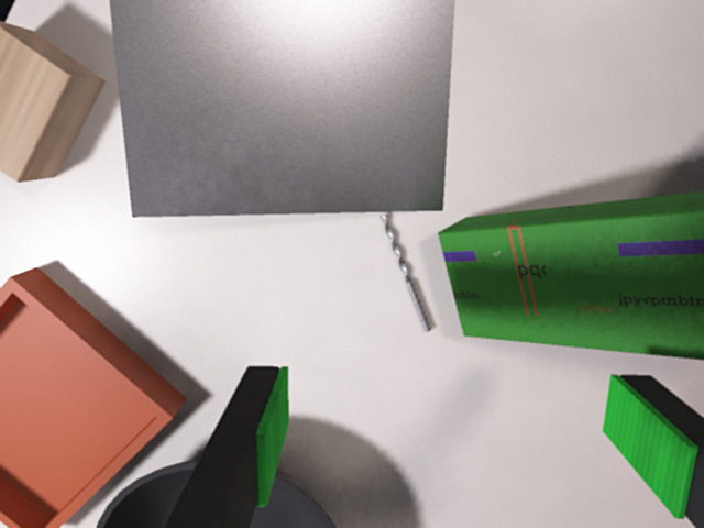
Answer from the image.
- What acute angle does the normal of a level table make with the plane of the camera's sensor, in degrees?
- 75 deg
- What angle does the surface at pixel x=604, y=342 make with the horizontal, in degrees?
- 41 deg
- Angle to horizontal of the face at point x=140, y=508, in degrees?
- 49 deg
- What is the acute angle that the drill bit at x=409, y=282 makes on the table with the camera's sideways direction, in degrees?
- 68 deg
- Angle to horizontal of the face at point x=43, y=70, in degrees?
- 0 deg
